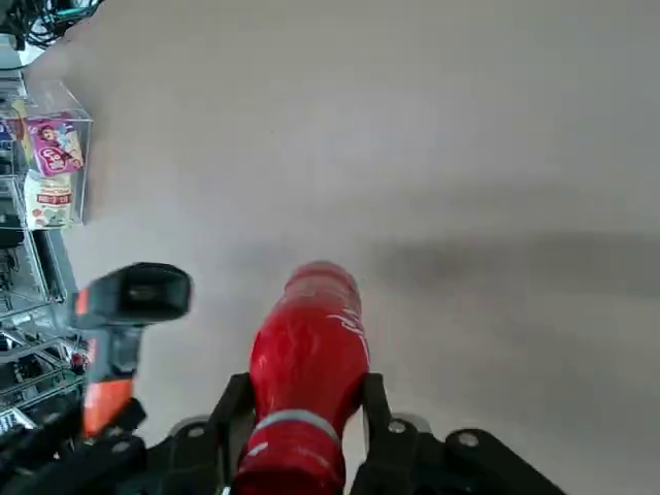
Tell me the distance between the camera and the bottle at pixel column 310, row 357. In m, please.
0.144
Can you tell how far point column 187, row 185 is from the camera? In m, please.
0.711
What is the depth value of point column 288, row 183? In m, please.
0.565
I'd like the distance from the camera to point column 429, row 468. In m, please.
0.098
